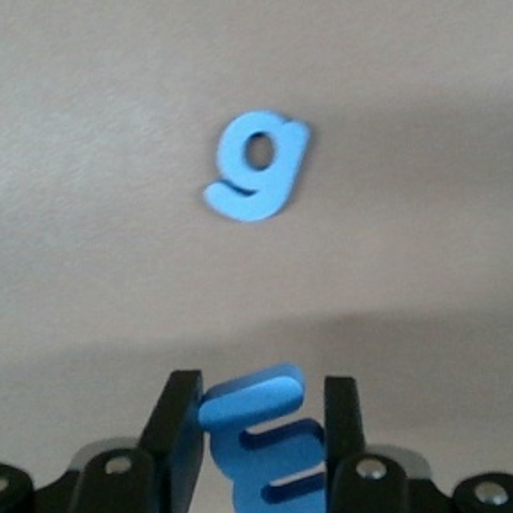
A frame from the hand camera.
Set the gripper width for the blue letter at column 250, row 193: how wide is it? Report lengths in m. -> 0.024 m.
